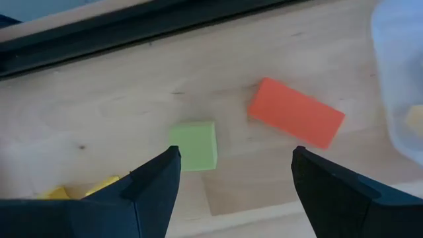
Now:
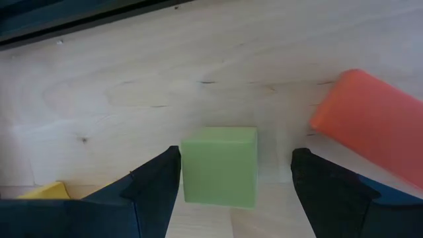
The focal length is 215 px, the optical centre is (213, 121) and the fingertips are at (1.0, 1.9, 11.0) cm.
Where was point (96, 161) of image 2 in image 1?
[92, 163]
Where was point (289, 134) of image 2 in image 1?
[235, 122]
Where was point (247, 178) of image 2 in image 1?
[210, 150]
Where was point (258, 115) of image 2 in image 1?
[214, 111]
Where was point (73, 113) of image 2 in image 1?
[70, 127]
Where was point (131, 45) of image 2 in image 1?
[118, 72]
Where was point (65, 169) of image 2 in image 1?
[65, 174]
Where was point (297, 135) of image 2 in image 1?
[240, 122]
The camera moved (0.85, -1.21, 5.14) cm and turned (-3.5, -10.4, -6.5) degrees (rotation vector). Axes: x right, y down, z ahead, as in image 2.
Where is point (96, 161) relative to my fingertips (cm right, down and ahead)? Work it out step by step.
In image 1: (92, 163)
Lens distortion: small
Corrected for the turn = (92, 163) rotated by (3.5, 10.4, 6.5) degrees = (137, 136)
Shift in x = 137 - 96 = 41 px
Pixels from centre = 137 - 213 = -76 px
Depth = (focal length * move right - pixels from centre * move ahead) / shift = (215 * 0.85 - (-76) * 5.14) / 41 = (182.75 - (-390.64)) / 41 = 573.39 / 41 = 14.0 cm
Right of the camera = (x - centre x) * depth / focal length = (96 - 213) * 14.0 / 215 = -7.6 cm
Down from the camera = (y - centre y) * depth / focal length = (161 - 121) * 14.0 / 215 = 2.6 cm
Offset = (right, down, depth) - fingertips = (-7.6, 2.6, 14.0) - (1.0, 1.9, 11.0) = (-8.6, 0.7, 3.0) cm
Between the fingers? no
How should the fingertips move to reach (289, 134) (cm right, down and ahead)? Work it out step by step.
In image 1: (235, 122)
Lens distortion: small
Corrected for the turn = (235, 122) rotated by (3.5, 10.4, 6.5) degrees = (276, 113)
Shift in y = 113 - 134 = -21 px
Pixels from centre = 113 - 121 = -8 px
Depth = (focal length * move down - pixels from centre * move ahead) / shift = (215 * (-1.21) - (-8) * 5.14) / (-21) = (-260.15 - (-41.12)) / (-21) = -219.03 / (-21) = 10.4 cm
Right of the camera = (x - centre x) * depth / focal length = (289 - 213) * 10.4 / 215 = 3.7 cm
Down from the camera = (y - centre y) * depth / focal length = (134 - 121) * 10.4 / 215 = 0.6 cm
Offset = (right, down, depth) - fingertips = (3.7, 0.6, 10.4) - (1.0, 1.9, 11.0) = (2.7, -1.3, -0.6) cm
Between the fingers? maybe
